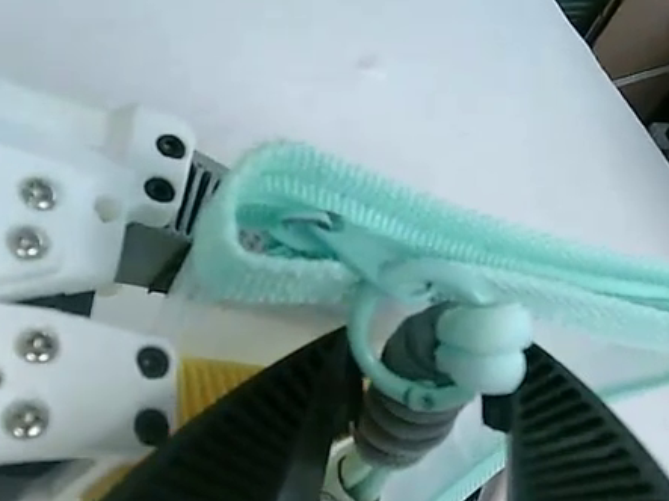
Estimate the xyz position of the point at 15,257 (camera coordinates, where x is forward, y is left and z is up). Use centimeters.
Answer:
(9.8, 4.3, -0.1)

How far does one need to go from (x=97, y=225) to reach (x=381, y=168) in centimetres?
28.8

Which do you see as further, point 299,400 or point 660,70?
point 660,70

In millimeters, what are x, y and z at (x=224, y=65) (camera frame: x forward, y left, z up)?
(388, 61, 104)

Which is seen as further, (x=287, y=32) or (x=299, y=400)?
(x=287, y=32)

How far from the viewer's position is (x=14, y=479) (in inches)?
3.98

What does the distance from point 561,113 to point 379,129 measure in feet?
0.476

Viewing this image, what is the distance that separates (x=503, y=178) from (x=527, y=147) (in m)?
0.037

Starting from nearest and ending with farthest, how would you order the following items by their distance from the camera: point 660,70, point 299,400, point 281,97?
1. point 299,400
2. point 281,97
3. point 660,70

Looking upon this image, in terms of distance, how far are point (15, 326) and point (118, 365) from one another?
1.5cm

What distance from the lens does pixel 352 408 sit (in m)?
0.126

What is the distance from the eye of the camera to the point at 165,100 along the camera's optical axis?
1.198 ft

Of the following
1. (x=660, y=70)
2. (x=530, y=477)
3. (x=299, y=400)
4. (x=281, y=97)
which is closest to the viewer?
(x=530, y=477)

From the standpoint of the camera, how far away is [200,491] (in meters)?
0.090

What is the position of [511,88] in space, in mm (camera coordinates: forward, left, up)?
(457, -121, 112)

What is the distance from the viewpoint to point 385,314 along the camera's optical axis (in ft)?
0.389

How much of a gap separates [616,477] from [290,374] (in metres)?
0.054

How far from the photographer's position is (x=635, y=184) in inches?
17.73

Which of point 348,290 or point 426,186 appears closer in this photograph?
point 348,290

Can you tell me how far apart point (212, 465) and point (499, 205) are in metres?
0.334

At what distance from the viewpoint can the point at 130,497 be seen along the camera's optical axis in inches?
3.45

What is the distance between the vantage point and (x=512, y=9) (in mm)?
498

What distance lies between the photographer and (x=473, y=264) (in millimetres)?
116
